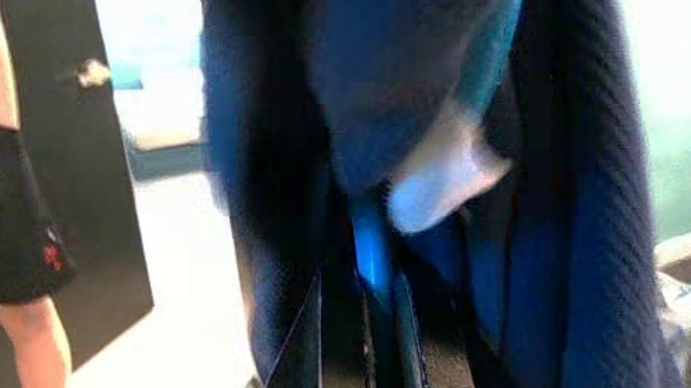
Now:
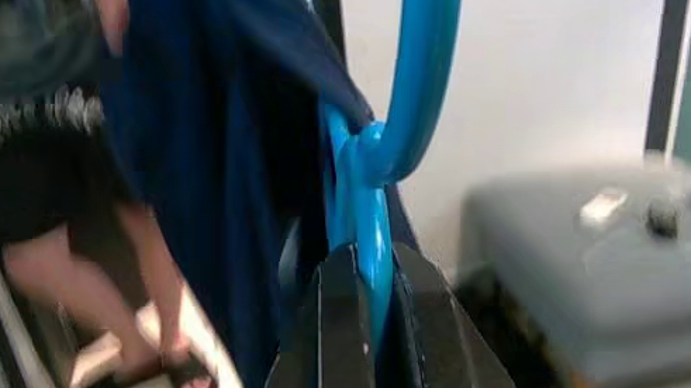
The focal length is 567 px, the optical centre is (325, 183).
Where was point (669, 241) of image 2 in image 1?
hidden
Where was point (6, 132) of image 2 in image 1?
out of view
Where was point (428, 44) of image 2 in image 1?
moved
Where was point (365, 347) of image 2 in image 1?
on the gripper
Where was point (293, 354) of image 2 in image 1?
on the gripper
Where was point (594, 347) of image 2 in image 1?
out of view
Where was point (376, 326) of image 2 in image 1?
on the gripper
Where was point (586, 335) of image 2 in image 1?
out of view
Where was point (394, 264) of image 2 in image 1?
on the gripper
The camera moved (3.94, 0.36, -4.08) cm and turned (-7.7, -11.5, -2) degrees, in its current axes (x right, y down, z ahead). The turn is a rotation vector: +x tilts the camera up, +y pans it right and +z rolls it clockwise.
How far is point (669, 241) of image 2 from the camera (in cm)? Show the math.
In image 1: hidden, so can't triangulate
Depth: about 96.8 cm
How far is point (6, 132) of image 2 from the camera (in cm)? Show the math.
In image 1: out of view, so can't triangulate
Depth: about 104.9 cm
